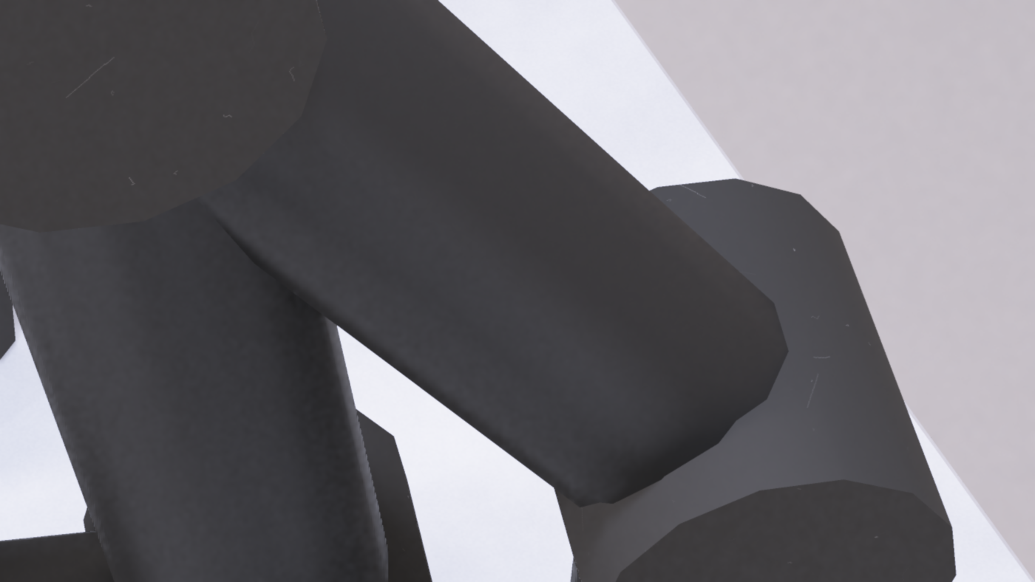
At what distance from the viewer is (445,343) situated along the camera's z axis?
20.52 inches

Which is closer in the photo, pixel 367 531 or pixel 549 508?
pixel 367 531

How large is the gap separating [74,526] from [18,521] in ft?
0.042

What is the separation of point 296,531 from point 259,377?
4.7cm

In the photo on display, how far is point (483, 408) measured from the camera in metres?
0.540

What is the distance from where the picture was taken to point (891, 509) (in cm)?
56.2

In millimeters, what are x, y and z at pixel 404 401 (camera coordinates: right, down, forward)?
(-27, 26, 772)

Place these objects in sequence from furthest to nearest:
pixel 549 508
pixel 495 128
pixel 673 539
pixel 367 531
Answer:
pixel 549 508, pixel 367 531, pixel 673 539, pixel 495 128

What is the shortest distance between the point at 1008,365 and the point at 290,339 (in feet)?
4.023

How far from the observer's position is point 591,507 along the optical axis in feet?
1.876

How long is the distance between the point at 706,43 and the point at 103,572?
129.0 cm

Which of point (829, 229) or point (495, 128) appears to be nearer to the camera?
point (495, 128)

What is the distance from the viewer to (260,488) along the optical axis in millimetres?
553

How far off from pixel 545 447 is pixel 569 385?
0.019 metres

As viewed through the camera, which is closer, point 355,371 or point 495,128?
point 495,128

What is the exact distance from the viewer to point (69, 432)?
0.549 m

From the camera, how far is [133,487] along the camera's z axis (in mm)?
550

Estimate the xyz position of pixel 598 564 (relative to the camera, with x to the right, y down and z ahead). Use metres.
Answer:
(0.014, 0.048, 0.568)

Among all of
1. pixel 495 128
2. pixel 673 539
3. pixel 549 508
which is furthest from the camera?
pixel 549 508

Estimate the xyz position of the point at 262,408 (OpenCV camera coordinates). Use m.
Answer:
(-0.043, 0.020, 0.538)

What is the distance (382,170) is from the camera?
0.489 m

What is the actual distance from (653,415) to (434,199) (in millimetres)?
71

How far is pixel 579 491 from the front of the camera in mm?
567
